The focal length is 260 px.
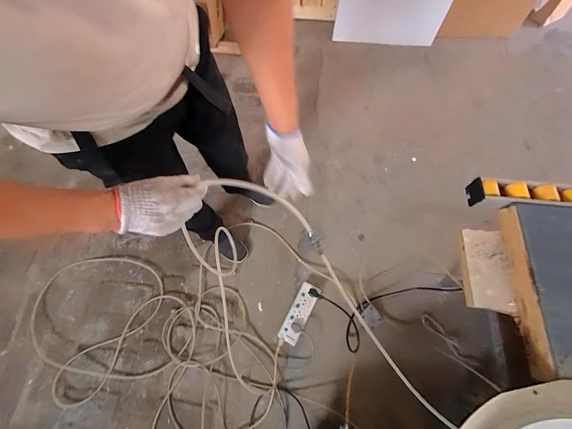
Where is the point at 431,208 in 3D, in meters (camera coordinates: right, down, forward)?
(0.686, -0.028, 1.278)

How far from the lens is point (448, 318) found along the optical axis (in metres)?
1.132

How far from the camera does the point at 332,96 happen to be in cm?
166.7

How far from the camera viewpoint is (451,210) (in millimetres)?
1266

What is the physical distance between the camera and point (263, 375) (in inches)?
41.51

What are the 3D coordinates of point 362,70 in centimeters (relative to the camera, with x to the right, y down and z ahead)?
(49.3, -92.8, 171.4)

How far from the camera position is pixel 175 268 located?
1.251 meters

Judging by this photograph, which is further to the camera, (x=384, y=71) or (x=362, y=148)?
(x=384, y=71)

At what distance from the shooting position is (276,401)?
1.015 metres

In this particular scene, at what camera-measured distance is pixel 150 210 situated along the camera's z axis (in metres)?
0.410

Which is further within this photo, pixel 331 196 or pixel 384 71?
pixel 384 71

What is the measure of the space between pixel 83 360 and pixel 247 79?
1.707m

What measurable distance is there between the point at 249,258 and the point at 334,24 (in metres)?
1.550

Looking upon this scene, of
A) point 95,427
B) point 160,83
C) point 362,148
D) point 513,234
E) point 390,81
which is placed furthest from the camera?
point 390,81

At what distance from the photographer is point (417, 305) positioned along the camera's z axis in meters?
1.179

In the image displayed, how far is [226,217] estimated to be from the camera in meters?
1.345

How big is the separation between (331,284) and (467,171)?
3.148 ft

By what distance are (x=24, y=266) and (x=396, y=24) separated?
2.391 metres

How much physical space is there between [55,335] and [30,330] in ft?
0.379

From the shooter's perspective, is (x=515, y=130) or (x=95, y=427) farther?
(x=515, y=130)

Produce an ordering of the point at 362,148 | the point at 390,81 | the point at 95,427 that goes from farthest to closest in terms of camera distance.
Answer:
1. the point at 390,81
2. the point at 362,148
3. the point at 95,427

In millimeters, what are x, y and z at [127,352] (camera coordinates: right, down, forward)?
(-689, 601, 1136)

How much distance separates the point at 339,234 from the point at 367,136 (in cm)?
67.9
